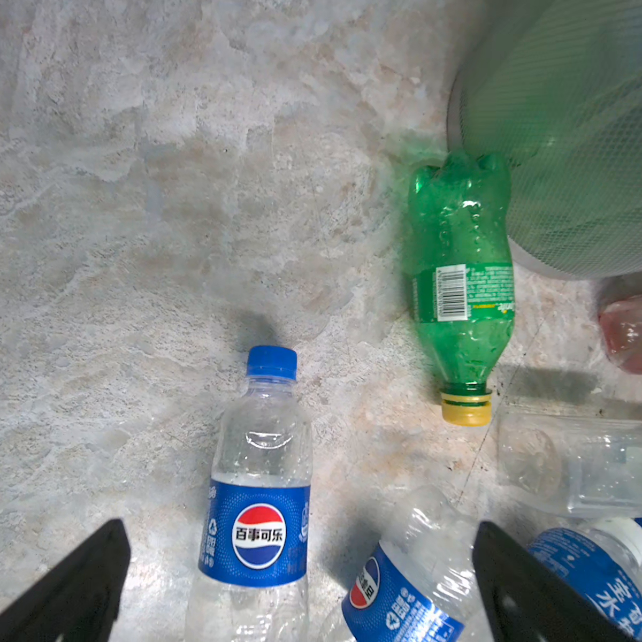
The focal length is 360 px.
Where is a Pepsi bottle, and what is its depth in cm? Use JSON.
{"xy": [249, 594], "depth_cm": 17.1}
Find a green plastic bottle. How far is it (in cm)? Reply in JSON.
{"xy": [455, 252], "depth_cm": 21.9}
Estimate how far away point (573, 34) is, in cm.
18.3
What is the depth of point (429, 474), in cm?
25.9
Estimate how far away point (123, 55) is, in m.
0.237
